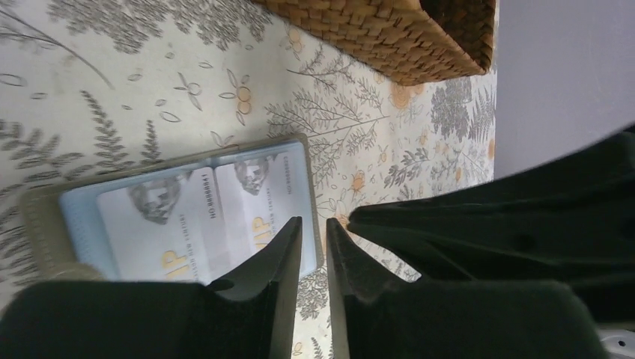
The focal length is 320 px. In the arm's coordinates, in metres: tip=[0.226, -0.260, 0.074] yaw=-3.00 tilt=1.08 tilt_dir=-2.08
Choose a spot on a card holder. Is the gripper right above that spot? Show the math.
Card holder: at (62, 217)
Spot straight below the gripper: (241, 208)
Error right in the picture: about -0.082 m
Error up in the picture: about 0.006 m, after correcting for the viewing angle (in raw pixels, the point is below the landing spot)
Picture right, in the arm's axes = (cos(yaw), sin(yaw)) = (cos(-3.00), sin(-3.00)) = (-0.990, -0.141)
Picture up, in the arm's axes = (-sin(yaw), cos(yaw)) = (0.141, -0.990)
Move = error right * picture right + error up * picture up = -0.082 * (-0.990, -0.141) + 0.006 * (0.141, -0.990) = (0.082, 0.006) m
New position = tip + move = (0.226, -0.260) + (0.082, 0.006) = (0.308, -0.254) m
Distance to move = sqrt(0.082^2 + 0.006^2) = 0.082 m
Lined up (within 0.02 m)? 0.082 >= 0.02, so no
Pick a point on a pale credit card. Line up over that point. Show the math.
Pale credit card: at (159, 213)
Spot straight below the gripper: (241, 208)
Error right in the picture: about -0.045 m
Error up in the picture: about 0.003 m
Picture right, in the arm's axes = (cos(yaw), sin(yaw)) = (cos(-3.00), sin(-3.00)) = (-0.990, -0.141)
Picture up, in the arm's axes = (-sin(yaw), cos(yaw)) = (0.141, -0.990)
Move = error right * picture right + error up * picture up = -0.045 * (-0.990, -0.141) + 0.003 * (0.141, -0.990) = (0.045, 0.003) m
New position = tip + move = (0.226, -0.260) + (0.045, 0.003) = (0.271, -0.257) m
Distance to move = sqrt(0.045^2 + 0.003^2) = 0.045 m
Lined up before the move (within 0.02 m)? 0.045 >= 0.02, so no
